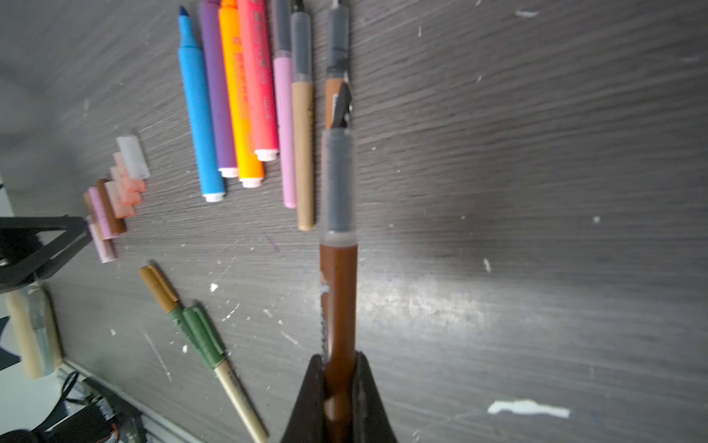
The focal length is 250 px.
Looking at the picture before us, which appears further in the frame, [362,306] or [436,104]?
[362,306]

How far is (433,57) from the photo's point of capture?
0.117 meters

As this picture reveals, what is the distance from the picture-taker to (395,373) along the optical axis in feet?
0.516

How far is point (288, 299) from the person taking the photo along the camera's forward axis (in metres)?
0.183

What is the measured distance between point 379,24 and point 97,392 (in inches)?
25.52

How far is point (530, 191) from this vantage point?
0.112 m

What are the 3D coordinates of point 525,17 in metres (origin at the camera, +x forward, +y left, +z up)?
(0.103, -0.066, 0.074)

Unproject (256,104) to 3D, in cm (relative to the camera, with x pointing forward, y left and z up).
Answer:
(14.4, 5.8, 6.4)

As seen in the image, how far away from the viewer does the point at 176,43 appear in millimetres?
181

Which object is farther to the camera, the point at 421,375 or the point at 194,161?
the point at 194,161

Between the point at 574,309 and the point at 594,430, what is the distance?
55 millimetres

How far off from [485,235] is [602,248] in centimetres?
4.1

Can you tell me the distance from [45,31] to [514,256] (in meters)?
0.494

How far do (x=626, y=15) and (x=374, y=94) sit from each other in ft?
0.299

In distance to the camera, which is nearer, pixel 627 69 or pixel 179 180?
pixel 627 69

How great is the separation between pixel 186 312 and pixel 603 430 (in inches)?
11.52

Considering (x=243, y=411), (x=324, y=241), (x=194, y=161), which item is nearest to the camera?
(x=324, y=241)

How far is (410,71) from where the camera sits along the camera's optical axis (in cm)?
12.2

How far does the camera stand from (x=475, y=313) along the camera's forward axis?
0.430 ft

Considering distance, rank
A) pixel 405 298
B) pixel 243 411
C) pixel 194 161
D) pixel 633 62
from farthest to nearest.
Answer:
pixel 243 411 → pixel 194 161 → pixel 405 298 → pixel 633 62

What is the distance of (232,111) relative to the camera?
5.99 inches

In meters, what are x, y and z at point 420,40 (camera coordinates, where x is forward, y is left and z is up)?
(0.118, -0.030, 0.078)

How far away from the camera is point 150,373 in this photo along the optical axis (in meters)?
0.315
